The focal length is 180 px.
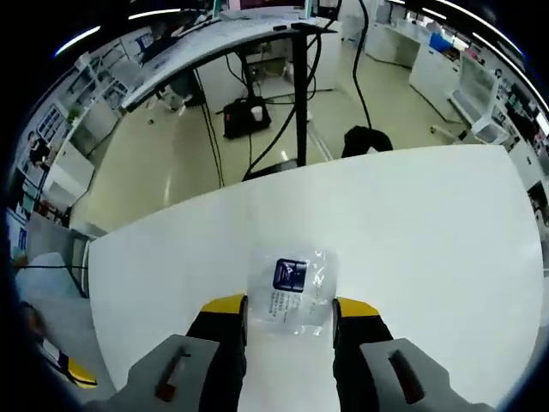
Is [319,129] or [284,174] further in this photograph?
[319,129]

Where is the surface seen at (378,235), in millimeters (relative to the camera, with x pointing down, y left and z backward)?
(20, -90, -162)

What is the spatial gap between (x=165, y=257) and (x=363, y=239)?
0.686 ft

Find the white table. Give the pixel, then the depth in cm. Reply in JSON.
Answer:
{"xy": [412, 233], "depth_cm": 16.0}

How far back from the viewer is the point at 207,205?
0.606 feet

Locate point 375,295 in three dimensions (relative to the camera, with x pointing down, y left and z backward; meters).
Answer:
(0.074, -0.081, -0.141)

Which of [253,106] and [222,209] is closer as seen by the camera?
[222,209]

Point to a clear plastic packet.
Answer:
(292, 287)

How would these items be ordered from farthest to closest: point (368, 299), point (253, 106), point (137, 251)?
point (253, 106) > point (137, 251) > point (368, 299)

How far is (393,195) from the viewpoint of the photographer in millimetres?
177

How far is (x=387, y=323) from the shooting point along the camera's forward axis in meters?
0.129

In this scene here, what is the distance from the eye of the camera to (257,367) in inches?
4.77

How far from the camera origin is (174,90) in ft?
4.089

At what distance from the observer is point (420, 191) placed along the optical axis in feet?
0.579

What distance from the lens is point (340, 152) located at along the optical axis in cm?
115.5

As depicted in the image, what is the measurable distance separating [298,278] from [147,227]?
19.5 centimetres

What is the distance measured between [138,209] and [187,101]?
1.235 meters

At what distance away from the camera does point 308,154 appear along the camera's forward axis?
116.0 centimetres

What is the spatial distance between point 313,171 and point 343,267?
105mm
